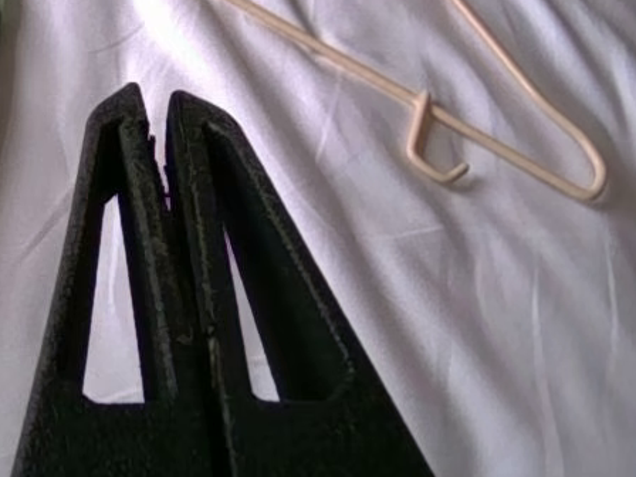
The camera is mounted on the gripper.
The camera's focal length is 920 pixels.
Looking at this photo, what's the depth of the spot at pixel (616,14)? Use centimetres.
42.5cm, roughly.

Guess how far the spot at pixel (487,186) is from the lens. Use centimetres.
35.3cm, roughly.

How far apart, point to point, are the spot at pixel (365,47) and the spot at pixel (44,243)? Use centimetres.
Best guess: 15.2cm.

